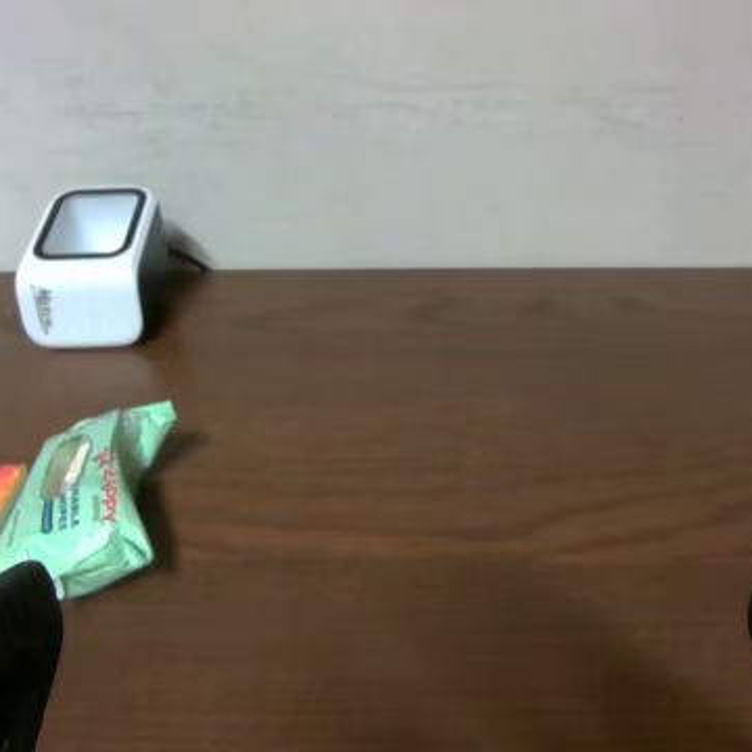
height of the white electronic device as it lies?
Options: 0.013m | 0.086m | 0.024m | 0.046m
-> 0.086m
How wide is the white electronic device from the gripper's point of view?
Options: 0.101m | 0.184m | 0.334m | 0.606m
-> 0.101m
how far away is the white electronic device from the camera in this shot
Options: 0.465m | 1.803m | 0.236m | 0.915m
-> 0.465m
